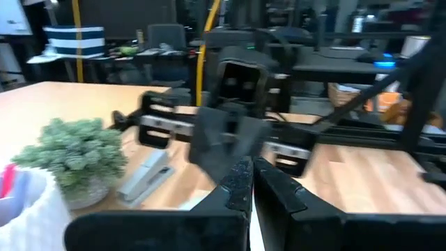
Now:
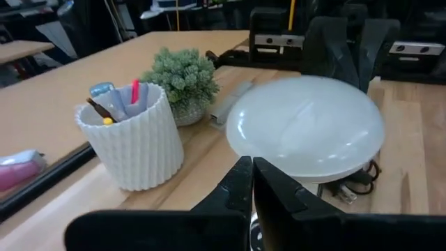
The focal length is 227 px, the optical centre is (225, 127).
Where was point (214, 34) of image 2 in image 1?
[123, 89]
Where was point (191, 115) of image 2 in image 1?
[92, 194]
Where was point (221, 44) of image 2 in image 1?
[132, 100]
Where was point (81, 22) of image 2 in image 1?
out of view
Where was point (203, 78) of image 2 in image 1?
[108, 154]
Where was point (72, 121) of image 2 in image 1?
out of view
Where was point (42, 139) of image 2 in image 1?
out of view
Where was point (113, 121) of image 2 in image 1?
out of view
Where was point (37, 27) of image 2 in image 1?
out of view
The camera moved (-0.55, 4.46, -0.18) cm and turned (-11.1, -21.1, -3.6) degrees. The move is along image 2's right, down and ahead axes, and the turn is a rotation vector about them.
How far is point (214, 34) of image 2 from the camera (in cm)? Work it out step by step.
In image 1: (123, 89)
Lens distortion: small
Without the rotation = (123, 89) rotated by (11.1, 21.1, 3.6) degrees = (214, 43)
Disparity in y = 43 - 34 = 9 px, too small to triangulate
Depth ≈ 103.7 cm
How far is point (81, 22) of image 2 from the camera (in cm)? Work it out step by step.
In image 1: out of view, so can't triangulate
Depth ≈ 154.2 cm
